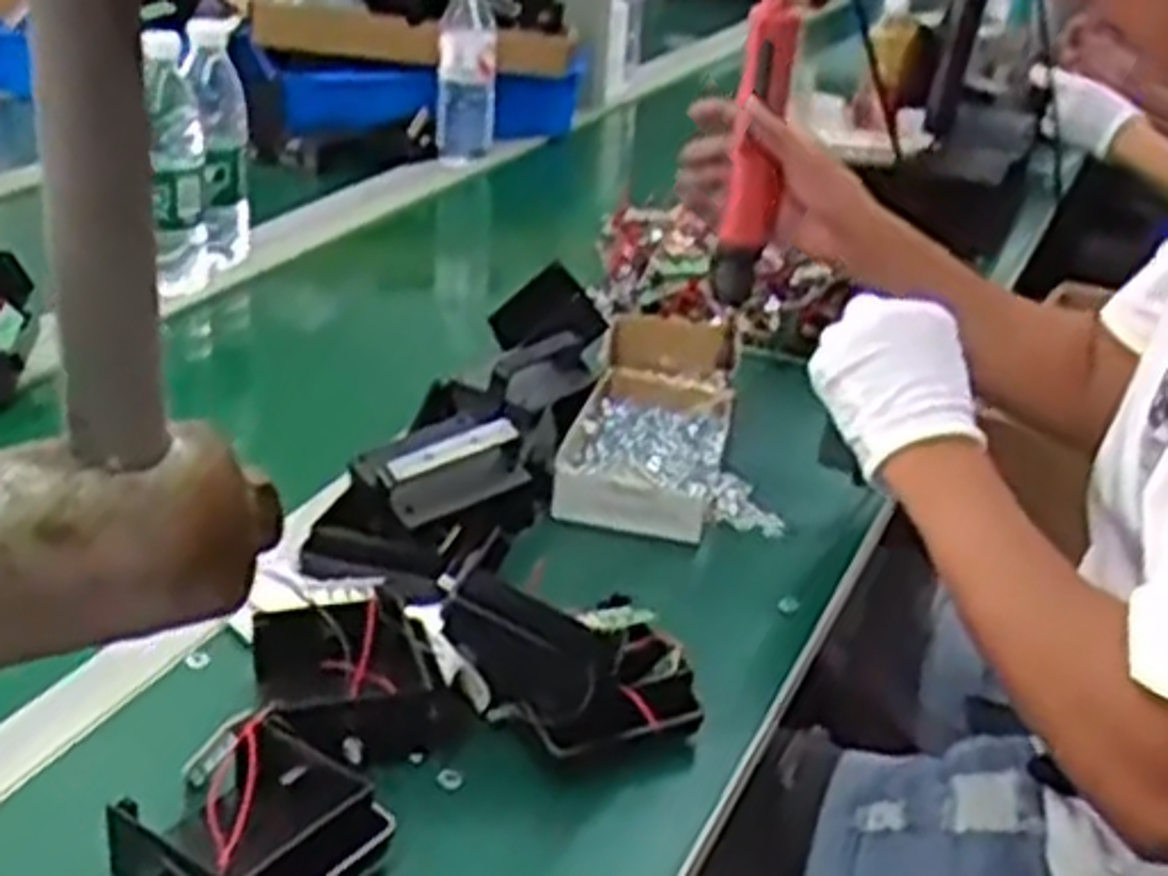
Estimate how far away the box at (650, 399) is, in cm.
107.0
